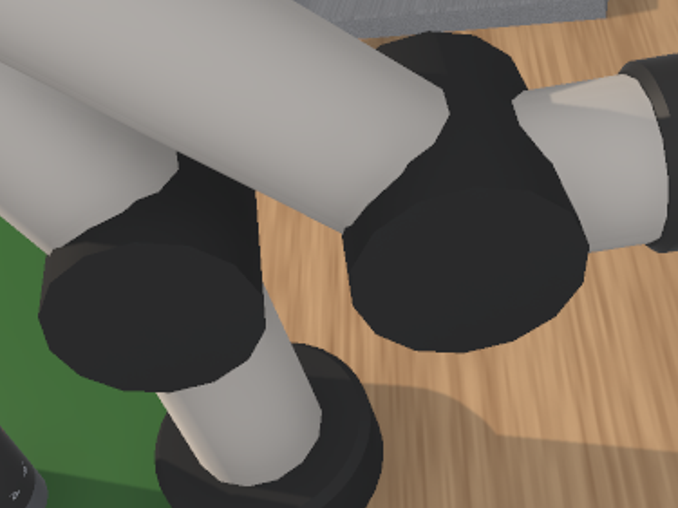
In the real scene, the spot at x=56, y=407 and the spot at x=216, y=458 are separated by 15.8 cm, point to point.
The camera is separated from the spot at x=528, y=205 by 34.8 cm.
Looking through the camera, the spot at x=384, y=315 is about 37.8 cm away.
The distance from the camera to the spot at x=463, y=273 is 36.8 cm.
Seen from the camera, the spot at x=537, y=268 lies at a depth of 36.9 cm.
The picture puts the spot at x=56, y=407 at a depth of 59.2 cm.
